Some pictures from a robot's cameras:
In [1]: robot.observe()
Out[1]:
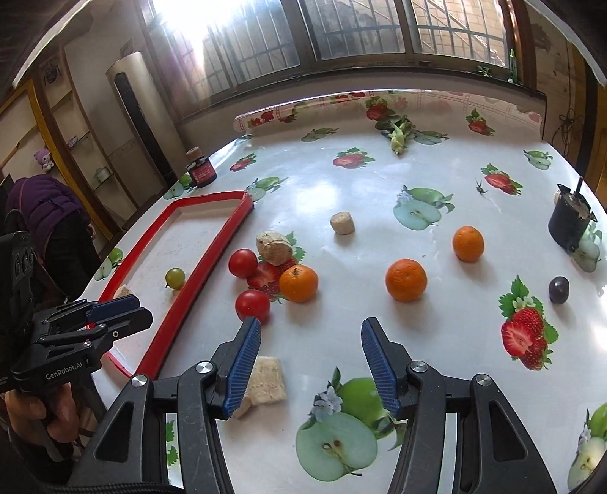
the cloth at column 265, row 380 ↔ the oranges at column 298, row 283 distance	8.7 cm
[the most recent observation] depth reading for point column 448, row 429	11.3 cm
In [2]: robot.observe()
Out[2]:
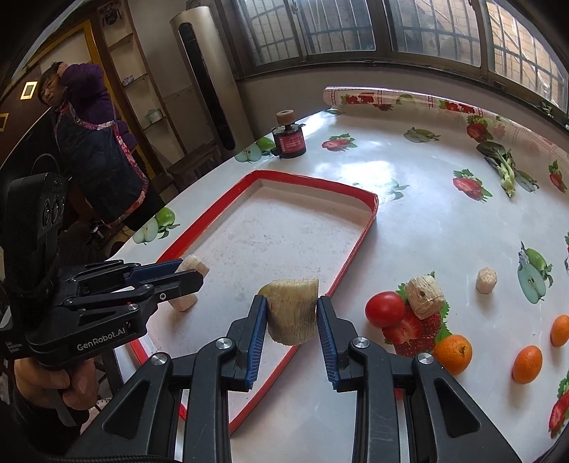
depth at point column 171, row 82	135.4 cm
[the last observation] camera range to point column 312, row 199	30.1 cm
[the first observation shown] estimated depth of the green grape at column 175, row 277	26.2 cm
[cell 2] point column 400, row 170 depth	30.9 cm
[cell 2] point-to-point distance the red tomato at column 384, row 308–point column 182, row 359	14.9 cm
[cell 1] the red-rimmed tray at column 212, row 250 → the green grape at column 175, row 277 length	6.2 cm
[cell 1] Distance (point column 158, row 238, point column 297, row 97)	131.6 cm
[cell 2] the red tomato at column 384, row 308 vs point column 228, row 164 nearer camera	the red tomato at column 384, row 308
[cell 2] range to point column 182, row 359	7.1 cm
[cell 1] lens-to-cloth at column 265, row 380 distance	15.4 cm
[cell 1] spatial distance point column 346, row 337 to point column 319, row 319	3.1 cm
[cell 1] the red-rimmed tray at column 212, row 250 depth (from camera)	27.1 cm
